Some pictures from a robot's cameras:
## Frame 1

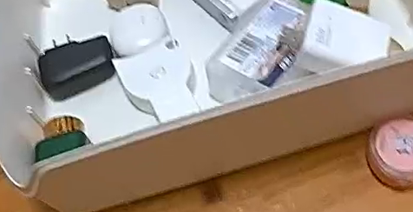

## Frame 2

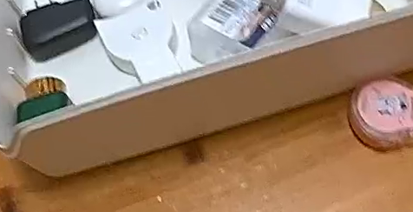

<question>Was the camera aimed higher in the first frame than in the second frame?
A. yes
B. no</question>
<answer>A</answer>
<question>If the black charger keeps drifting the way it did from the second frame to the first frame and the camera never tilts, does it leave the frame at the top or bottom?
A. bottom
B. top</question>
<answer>A</answer>
